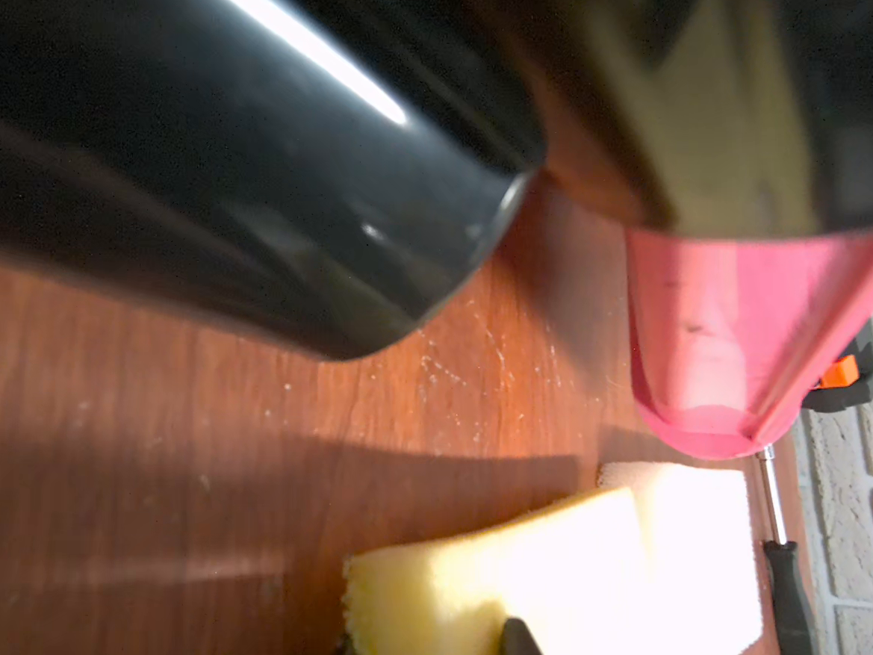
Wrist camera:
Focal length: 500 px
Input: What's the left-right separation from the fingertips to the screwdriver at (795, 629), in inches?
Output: Close to 9.8 in right.
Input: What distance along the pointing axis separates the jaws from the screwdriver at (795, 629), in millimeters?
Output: 168 mm along the approach axis.
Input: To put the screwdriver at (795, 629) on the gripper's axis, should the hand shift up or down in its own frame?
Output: The gripper should go down.
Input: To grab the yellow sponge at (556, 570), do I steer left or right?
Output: The answer is right.
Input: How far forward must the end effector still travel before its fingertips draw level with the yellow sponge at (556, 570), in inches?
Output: Close to 0.7 in.
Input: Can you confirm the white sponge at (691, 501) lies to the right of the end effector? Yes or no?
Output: yes
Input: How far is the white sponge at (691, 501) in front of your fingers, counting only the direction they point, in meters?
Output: 0.089 m.
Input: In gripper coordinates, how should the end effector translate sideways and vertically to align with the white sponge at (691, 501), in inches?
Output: Go 3.9 in right and 2.0 in down.
